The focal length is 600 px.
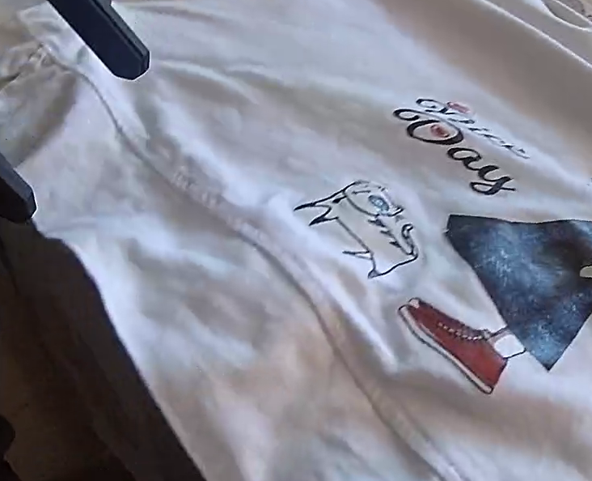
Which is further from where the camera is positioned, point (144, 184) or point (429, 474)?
point (144, 184)

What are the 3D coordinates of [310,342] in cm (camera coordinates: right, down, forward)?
(0.5, 3.2, 18.9)

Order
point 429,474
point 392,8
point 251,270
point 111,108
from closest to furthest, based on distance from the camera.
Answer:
point 429,474
point 251,270
point 111,108
point 392,8

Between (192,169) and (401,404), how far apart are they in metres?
0.134

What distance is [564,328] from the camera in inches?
8.14

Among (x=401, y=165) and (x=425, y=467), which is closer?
(x=425, y=467)

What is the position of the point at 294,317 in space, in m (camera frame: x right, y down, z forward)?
(0.000, 0.025, 0.196)

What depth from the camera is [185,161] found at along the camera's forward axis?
0.256 m

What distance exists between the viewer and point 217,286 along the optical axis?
0.203 metres

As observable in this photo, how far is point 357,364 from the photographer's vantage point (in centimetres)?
18.5

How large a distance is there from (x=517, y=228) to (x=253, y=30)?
0.202 m

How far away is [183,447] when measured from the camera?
161mm

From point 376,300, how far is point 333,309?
0.053ft

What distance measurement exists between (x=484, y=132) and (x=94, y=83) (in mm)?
201

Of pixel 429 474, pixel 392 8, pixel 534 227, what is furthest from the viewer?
pixel 392 8

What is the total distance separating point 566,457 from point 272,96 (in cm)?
21.3

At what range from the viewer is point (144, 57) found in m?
0.211

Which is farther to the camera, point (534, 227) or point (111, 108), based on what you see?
point (111, 108)

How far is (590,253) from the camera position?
0.236 meters

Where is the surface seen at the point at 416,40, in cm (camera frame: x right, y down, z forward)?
(7.1, -12.9, 36.4)

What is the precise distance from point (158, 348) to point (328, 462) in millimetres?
62

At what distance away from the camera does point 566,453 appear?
0.561ft

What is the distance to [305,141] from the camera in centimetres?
27.2
